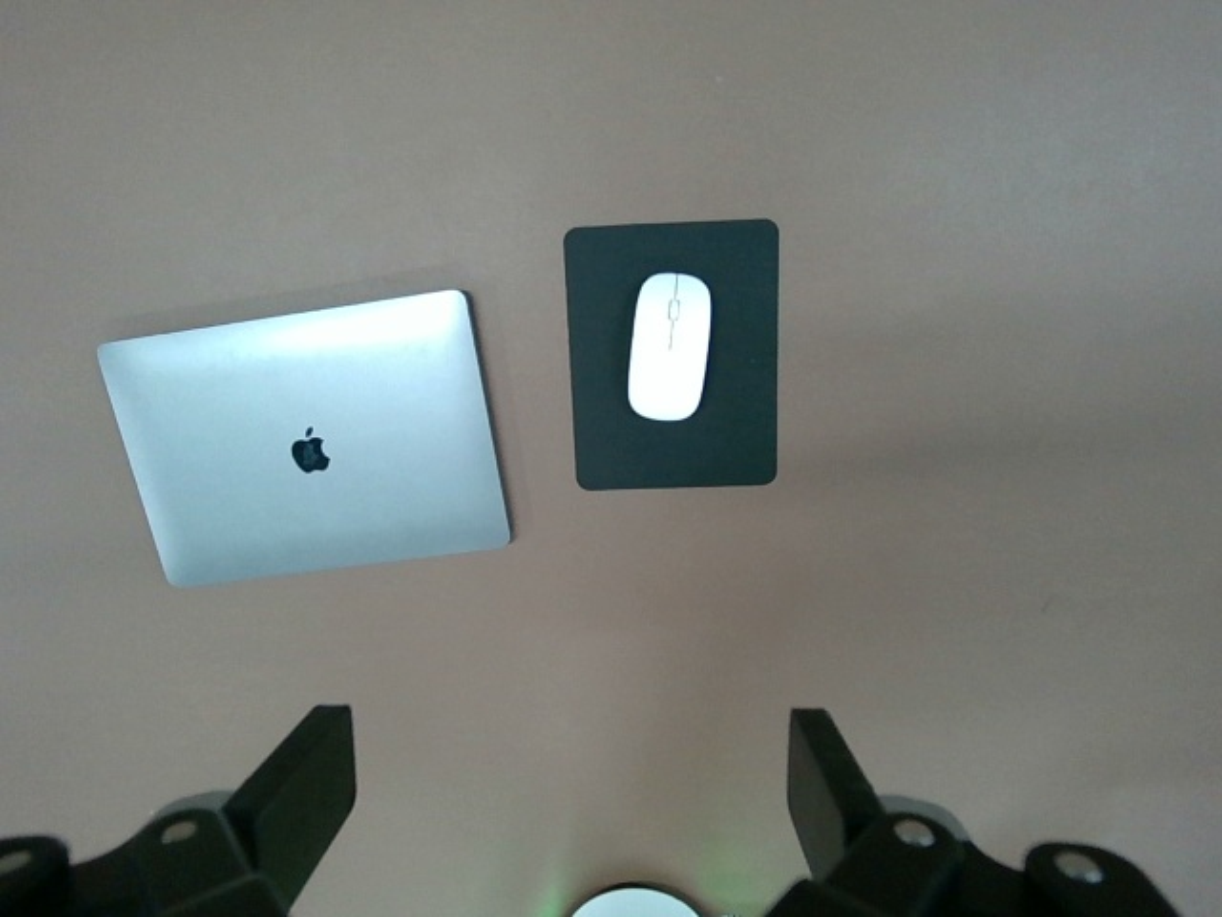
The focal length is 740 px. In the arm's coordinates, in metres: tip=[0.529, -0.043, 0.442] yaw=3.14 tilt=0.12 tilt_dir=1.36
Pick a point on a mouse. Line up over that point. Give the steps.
Mouse: at (673, 323)
Going straight down, the gripper lands at: (618, 428)
Offset right in the image ~ 0.043 m
Offset up in the image ~ 0.084 m
Image right, in the arm's axes = (cos(yaw), sin(yaw)) = (cos(3.14), sin(3.14)) = (-1.000, 0.002)
Image up, in the arm's axes = (-sin(yaw), cos(yaw)) = (-0.002, -1.000)
Move = offset right * image right + offset up * image up = 0.043 * (-1.000, 0.002) + 0.084 * (-0.002, -1.000) = (-0.043, -0.084) m
New position = tip + move = (0.529, -0.043) + (-0.043, -0.084) = (0.486, -0.127) m
Length of the move = sqrt((-0.043)**2 + (-0.084)**2) = 0.094 m
Lined up to begin with (within 0.02 m)? 0.094 >= 0.02, so no
